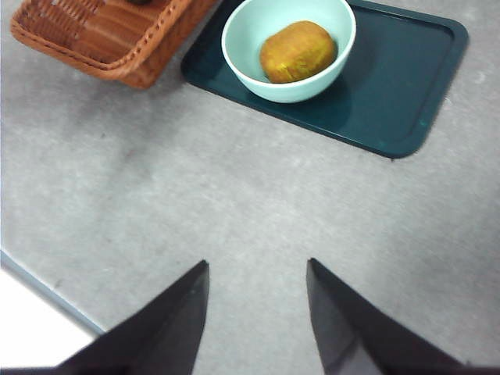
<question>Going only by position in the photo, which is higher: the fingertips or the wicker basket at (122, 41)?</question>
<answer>the wicker basket at (122, 41)</answer>
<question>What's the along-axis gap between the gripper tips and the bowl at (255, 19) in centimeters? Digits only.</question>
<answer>28.9</answer>
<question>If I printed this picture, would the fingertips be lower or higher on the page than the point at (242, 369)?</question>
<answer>higher</answer>
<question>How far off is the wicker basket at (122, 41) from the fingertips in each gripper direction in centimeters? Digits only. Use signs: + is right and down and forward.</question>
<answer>-16.4, -8.1, +36.5</answer>
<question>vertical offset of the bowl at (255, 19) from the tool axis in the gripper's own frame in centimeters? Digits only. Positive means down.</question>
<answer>-10.0</answer>
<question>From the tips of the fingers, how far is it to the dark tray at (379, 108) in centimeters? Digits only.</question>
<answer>26.3</answer>
